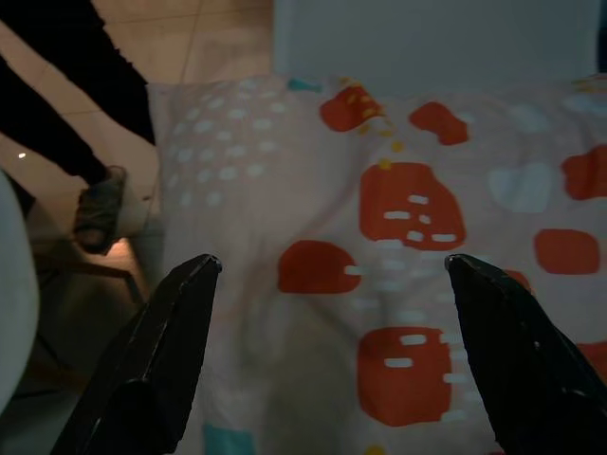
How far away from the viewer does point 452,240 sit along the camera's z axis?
29.6 cm

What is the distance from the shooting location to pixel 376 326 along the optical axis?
264 mm

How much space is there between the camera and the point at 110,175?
1.162 meters

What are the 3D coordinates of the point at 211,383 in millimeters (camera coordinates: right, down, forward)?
(-65, 104, 257)

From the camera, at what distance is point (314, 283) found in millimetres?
269

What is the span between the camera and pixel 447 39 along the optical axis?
17.08 inches

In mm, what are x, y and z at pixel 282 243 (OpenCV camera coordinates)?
(-19, 12, 278)

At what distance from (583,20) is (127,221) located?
110.0cm

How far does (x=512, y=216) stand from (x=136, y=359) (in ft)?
1.029

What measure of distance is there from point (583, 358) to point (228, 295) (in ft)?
0.744

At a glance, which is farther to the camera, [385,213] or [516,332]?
[385,213]

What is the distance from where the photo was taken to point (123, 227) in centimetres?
111.5

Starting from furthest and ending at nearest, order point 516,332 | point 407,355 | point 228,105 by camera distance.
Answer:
point 228,105 → point 407,355 → point 516,332

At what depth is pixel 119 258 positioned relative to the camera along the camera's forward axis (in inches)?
41.57

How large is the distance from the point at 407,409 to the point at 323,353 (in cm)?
6.6

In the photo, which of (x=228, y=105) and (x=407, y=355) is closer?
(x=407, y=355)

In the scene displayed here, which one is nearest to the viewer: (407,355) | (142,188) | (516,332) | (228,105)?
(516,332)

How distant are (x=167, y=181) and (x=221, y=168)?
2.51 inches

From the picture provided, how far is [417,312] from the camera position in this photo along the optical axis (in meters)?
0.271

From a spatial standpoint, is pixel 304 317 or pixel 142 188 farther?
pixel 142 188

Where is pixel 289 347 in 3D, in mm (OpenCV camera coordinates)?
(-13, 80, 258)

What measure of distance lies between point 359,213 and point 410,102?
156 millimetres

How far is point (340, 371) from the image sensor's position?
25.6cm
